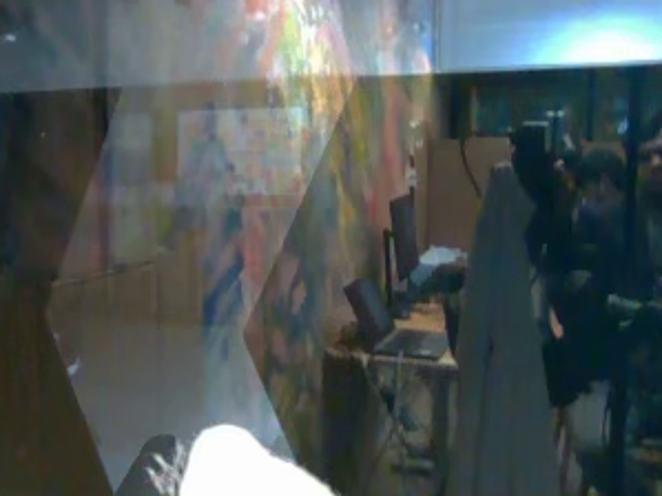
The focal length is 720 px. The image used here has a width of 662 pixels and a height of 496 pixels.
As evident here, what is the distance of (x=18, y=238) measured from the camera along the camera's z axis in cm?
67.7

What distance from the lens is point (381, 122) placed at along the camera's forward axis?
0.582 metres

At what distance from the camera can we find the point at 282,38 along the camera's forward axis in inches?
23.23

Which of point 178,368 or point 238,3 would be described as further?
point 178,368

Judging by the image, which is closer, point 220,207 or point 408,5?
point 408,5

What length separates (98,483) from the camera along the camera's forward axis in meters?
0.691

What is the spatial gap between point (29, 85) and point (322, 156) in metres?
0.298

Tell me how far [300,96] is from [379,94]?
0.065 meters

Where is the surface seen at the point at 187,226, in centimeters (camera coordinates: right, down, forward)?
(-12.9, -1.9, 63.1)

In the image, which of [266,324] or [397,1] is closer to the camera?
[397,1]

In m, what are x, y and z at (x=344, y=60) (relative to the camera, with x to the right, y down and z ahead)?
(0.009, -0.150, 0.582)

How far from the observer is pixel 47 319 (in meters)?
0.681

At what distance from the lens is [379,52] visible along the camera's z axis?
575mm

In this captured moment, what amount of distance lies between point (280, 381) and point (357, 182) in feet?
0.606

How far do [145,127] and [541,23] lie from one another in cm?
33.1

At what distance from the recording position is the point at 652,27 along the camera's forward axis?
53.5 centimetres

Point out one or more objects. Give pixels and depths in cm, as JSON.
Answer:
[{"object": "white T-shirt", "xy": [249, 486], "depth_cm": 7.6}]

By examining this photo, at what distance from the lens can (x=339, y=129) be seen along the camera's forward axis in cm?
58.9
